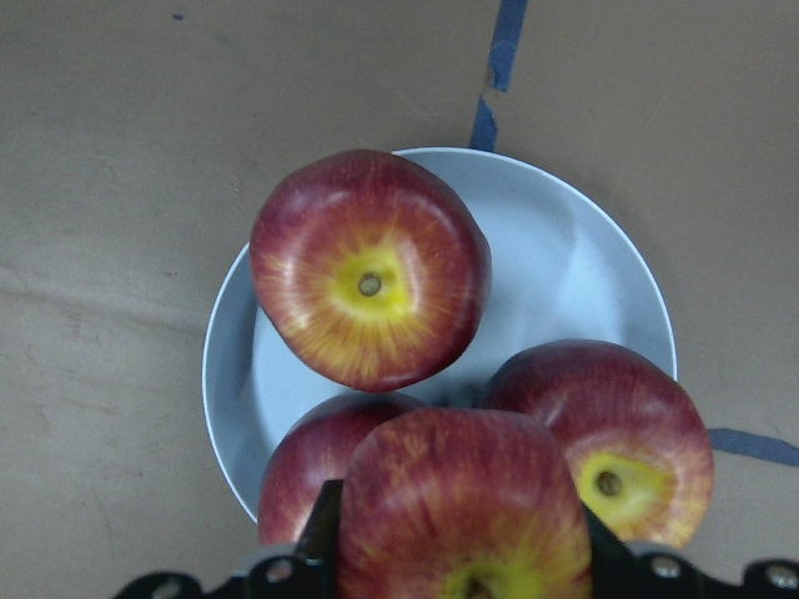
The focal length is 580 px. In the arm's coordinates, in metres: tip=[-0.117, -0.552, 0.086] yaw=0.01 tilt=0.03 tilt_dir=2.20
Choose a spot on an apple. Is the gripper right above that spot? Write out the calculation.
Apple: at (370, 255)
Spot straight below the gripper: (436, 423)
Gap right in the image ≈ -0.020 m
Gap up in the image ≈ 0.071 m
Image right, in the arm's axes = (cos(yaw), sin(yaw)) = (cos(0.01), sin(0.01)) = (1.000, 0.010)
Image up, in the arm's axes = (-sin(yaw), cos(yaw)) = (-0.010, 1.000)
Move = gap right * image right + gap up * image up = -0.020 * (1.000, 0.010) + 0.071 * (-0.010, 1.000) = (-0.021, 0.071) m
Goal = tip + move = (-0.117, -0.552) + (-0.021, 0.071) = (-0.138, -0.481) m
Length of the move = sqrt((-0.021)^2 + 0.071^2) = 0.074 m
Lined up (within 0.02 m)? 0.074 >= 0.02, so no
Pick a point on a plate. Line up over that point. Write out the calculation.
Plate: at (572, 277)
Spot straight below the gripper: (436, 423)
Gap right in the image ≈ 0.055 m
Gap up in the image ≈ 0.060 m
Image right, in the arm's axes = (cos(yaw), sin(yaw)) = (cos(0.01), sin(0.01)) = (1.000, 0.010)
Image up, in the arm's axes = (-sin(yaw), cos(yaw)) = (-0.010, 1.000)
Move = gap right * image right + gap up * image up = 0.055 * (1.000, 0.010) + 0.060 * (-0.010, 1.000) = (0.054, 0.061) m
Goal = tip + move = (-0.117, -0.552) + (0.054, 0.061) = (-0.063, -0.491) m
Length of the move = sqrt(0.054^2 + 0.061^2) = 0.081 m
Lined up already (within 0.02 m)? 0.081 >= 0.02, so no
